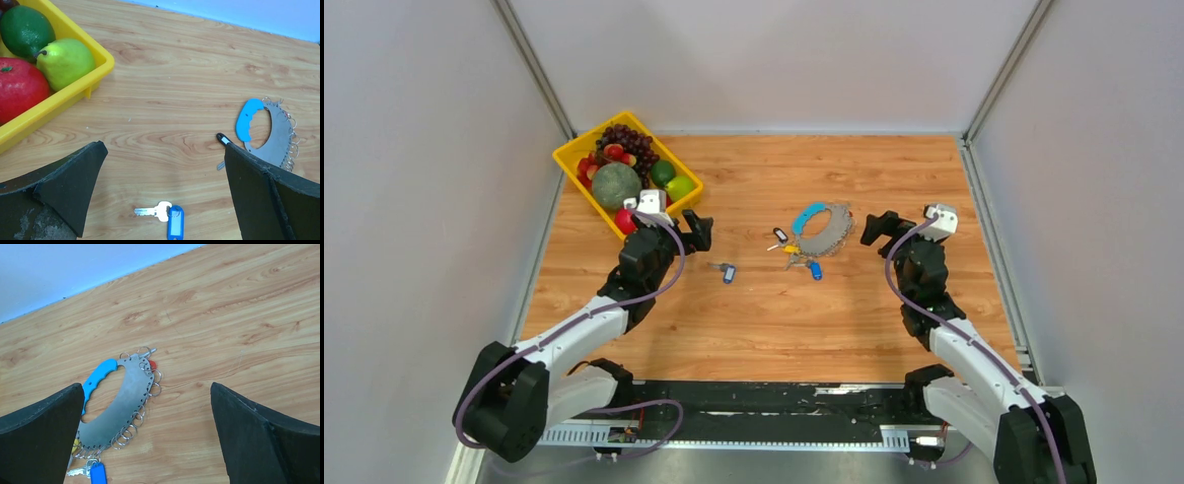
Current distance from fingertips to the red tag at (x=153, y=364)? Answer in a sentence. The fingertips are 21.5 centimetres from the red tag at (x=153, y=364).
